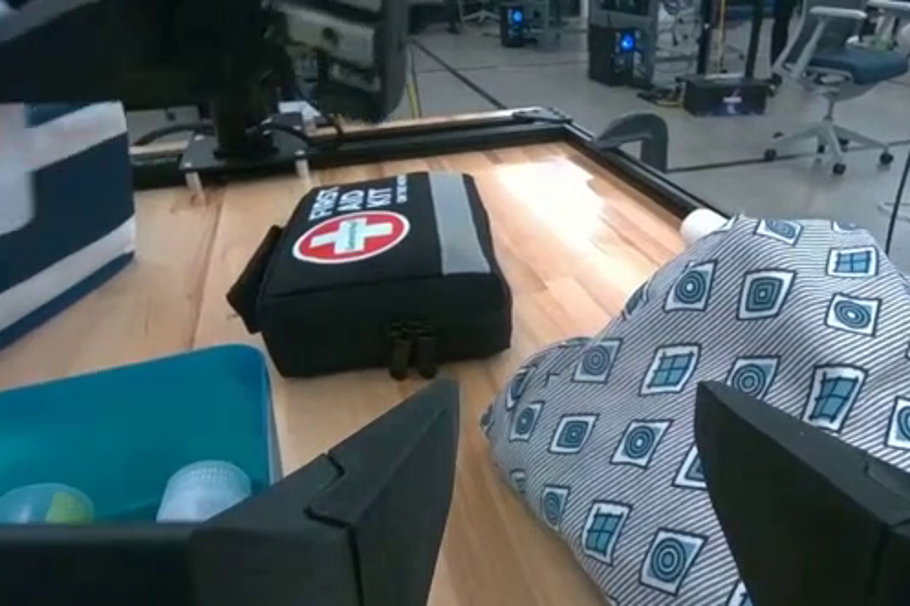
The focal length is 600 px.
gap fingertips the shallow teal plastic tray at x=94, y=432: 231 mm
lateral correction for the patterned cloth at x=782, y=313: right
sensor-to-patterned cloth at x=782, y=313 distance: 191 mm
